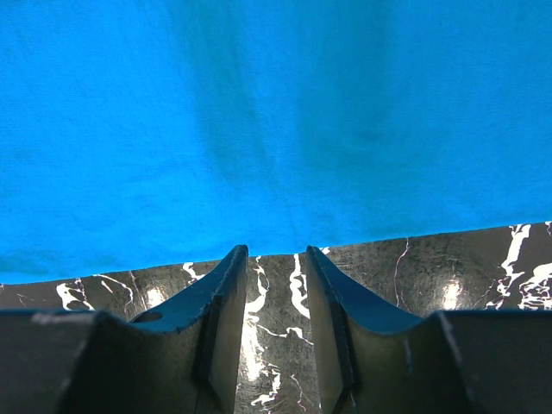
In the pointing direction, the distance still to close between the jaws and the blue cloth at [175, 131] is 5.6 centimeters.
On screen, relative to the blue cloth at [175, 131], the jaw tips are lower.
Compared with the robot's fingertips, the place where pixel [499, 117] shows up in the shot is higher.
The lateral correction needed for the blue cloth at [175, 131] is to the left.
